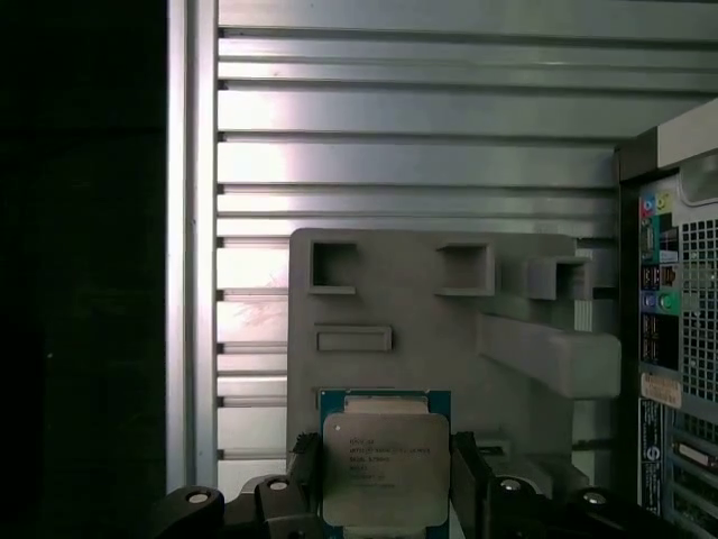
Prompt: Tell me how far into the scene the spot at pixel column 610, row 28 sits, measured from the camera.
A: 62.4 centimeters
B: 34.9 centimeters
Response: B

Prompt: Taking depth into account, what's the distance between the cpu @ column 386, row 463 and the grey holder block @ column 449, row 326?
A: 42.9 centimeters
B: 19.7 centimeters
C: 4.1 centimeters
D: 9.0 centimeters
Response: B

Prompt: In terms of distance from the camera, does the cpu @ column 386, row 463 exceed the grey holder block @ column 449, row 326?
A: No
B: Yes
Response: A

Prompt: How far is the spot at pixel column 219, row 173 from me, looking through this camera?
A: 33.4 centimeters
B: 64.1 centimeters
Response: A

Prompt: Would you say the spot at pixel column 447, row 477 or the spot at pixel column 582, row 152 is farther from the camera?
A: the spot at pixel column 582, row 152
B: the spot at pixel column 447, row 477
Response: A

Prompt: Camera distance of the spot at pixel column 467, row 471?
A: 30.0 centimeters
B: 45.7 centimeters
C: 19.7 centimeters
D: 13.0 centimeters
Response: D

